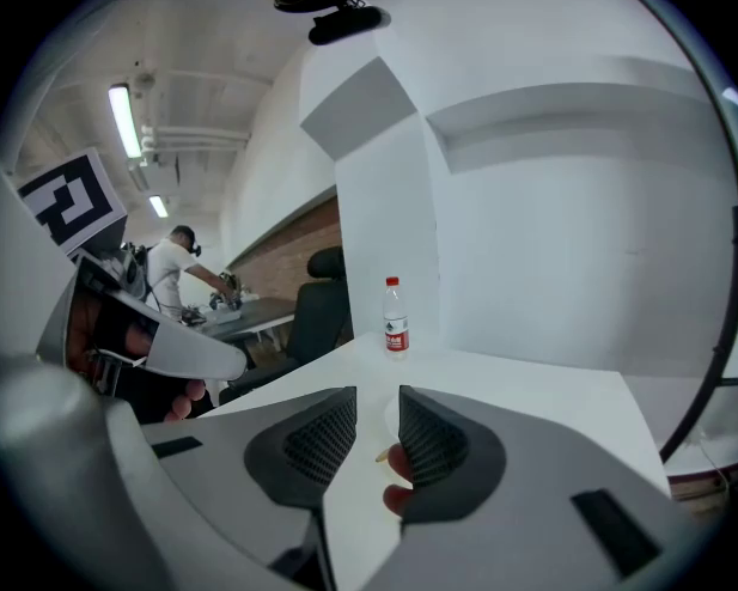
What's the depth of the surface at column 231, row 164 in this frame in millimetres?
=> 2225
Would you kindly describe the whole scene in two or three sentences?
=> A wide-angle view looks past a gripper's open jaws at a white table, where a clear plastic bottle with a red cap stands near a white wall. To the left are a black chair and a person in a white top leaning over another table, with bright ceiling lights overhead. A black-and-white square marker is visible at the left side, and some fingertips can be seen near the gripper.
Estimate the distance between the camera and the surface at column 470, row 260. Answer in millimetres.
=> 555
What's the as-the-crow-flies distance from the surface at column 403, row 347 to the red label at column 398, row 342 in millimetres?
=> 18
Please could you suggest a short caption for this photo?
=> Gripper facing a bottle on a white table
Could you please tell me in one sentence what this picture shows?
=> A gripper with two dark textured fingertips points toward a plastic bottle with a red cap standing on a white table.
